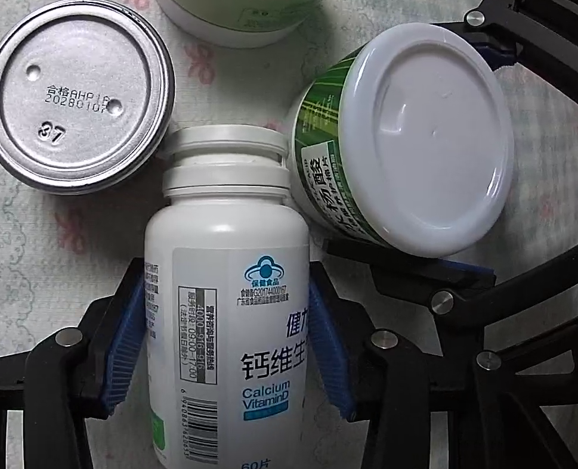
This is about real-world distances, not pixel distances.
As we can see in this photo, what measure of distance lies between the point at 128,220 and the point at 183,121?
0.120ft

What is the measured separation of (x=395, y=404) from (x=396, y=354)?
0.02m

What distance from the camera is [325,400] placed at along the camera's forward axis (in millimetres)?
140

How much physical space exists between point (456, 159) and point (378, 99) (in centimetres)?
2.7

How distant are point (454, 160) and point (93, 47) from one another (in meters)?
0.09

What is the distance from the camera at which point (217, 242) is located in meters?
0.08

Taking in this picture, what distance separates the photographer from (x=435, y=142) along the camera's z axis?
83mm

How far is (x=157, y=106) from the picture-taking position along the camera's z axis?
0.08 meters

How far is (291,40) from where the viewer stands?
0.12 meters

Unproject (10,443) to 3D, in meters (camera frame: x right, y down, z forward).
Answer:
(-0.100, 0.088, 0.095)

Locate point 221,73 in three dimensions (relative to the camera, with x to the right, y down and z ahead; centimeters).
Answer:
(-2.2, -5.4, 11.4)

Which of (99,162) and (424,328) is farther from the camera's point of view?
(424,328)

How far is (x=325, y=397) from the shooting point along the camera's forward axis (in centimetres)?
14.0

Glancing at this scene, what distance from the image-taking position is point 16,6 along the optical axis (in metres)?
0.08

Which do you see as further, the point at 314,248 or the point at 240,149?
the point at 314,248

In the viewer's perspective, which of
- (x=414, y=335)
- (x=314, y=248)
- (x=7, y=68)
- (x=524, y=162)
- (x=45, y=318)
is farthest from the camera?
(x=524, y=162)

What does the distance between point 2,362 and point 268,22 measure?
0.388ft

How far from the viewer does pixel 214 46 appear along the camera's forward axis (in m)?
0.11

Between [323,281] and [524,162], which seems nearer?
[323,281]

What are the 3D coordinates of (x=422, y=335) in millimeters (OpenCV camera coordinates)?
(62, 47, 157)

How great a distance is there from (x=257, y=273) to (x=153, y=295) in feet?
0.09

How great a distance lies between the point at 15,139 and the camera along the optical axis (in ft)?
0.21

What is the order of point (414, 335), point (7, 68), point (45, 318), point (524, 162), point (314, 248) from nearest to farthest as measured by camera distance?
1. point (7, 68)
2. point (45, 318)
3. point (314, 248)
4. point (414, 335)
5. point (524, 162)
